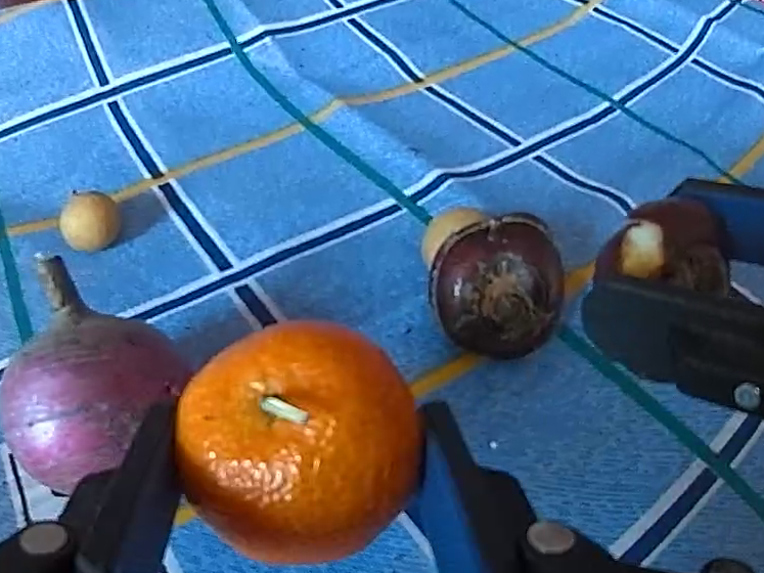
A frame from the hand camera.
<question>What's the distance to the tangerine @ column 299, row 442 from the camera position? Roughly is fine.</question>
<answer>About 9 centimeters.</answer>
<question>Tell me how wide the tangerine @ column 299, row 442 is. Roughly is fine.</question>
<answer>I'd estimate 4 centimeters.</answer>
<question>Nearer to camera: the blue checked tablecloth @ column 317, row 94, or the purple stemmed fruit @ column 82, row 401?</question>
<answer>The purple stemmed fruit sits closer.</answer>
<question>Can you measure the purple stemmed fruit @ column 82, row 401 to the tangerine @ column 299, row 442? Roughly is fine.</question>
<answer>Somewhere around 7 centimeters.</answer>
